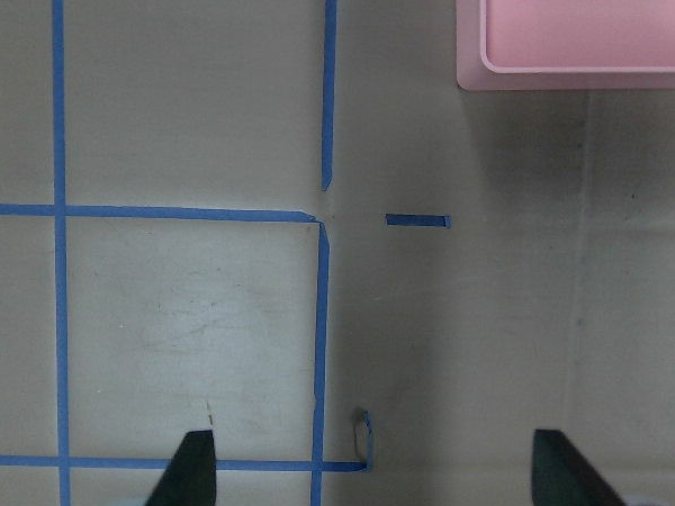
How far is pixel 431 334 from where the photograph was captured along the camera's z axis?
49.4cm

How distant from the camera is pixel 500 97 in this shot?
474 millimetres

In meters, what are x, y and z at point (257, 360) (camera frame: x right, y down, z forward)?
(-0.076, 0.101, 0.492)

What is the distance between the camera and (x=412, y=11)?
0.47 m

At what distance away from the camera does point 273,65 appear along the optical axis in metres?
0.47

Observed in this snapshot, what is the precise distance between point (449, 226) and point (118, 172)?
0.31 meters

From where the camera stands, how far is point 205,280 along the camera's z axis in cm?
48.4

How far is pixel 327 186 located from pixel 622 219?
0.28 meters

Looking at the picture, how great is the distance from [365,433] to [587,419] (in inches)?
8.52

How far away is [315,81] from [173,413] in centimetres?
33.6

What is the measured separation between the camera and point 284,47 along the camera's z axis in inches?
18.32

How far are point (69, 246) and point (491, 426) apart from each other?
43.1 centimetres

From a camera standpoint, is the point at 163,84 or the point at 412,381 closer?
the point at 163,84

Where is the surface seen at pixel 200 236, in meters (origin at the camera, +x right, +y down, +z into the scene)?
(-0.126, -0.015, 0.480)

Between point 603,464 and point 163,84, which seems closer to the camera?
point 163,84

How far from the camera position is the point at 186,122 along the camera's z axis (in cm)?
46.9

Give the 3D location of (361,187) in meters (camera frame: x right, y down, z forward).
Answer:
(0.022, -0.061, 0.479)

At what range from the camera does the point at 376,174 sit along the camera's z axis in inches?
18.83

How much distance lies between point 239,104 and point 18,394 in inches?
13.42

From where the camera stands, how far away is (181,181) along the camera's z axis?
1.557ft
